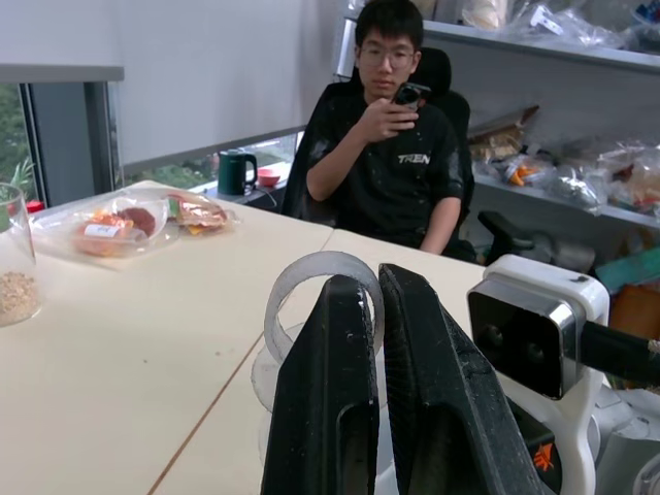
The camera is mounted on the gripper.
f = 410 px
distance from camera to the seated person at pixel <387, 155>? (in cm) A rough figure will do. 108 cm
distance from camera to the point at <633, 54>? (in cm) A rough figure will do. 117 cm
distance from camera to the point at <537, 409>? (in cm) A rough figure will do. 16 cm
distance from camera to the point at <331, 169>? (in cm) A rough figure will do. 102 cm
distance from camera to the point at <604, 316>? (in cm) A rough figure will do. 14 cm
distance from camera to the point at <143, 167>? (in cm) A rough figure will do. 102 cm
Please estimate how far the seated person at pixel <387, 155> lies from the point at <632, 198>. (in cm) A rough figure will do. 88 cm
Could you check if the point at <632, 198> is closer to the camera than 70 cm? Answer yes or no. no
